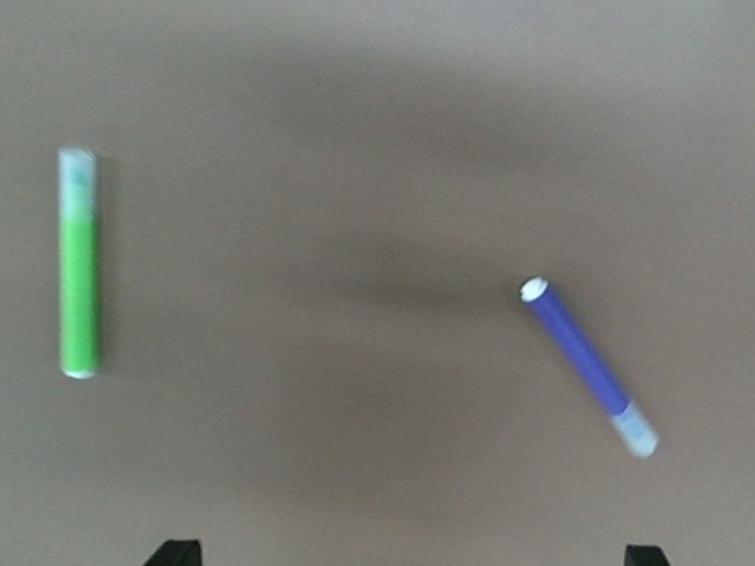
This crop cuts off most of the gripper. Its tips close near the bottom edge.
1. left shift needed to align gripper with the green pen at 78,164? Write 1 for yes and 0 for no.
1
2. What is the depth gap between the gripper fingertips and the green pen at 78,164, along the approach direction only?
Around 20.9cm to go.
